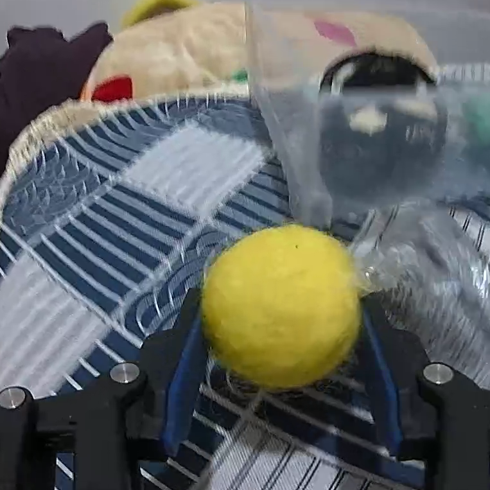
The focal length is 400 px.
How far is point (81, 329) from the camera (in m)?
0.153
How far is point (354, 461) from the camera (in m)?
0.117
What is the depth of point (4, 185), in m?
0.240
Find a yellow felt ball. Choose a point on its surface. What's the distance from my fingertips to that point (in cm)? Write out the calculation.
Where the fingertips would meet: pixel (282, 302), depth ≈ 13.1 cm
Yellow felt ball: pixel (280, 310), depth ≈ 9.3 cm
Ahead = object depth − fingertip depth = 9.3 − 13.1 = -3.8 cm
Right of the fingertips ≈ 0.0 cm
Down from the fingertips ≈ -0.8 cm
Distance = √(ahead² + right² + down²) = √((-3.8)² + 0.0² + (-0.8)²) = 3.9 cm
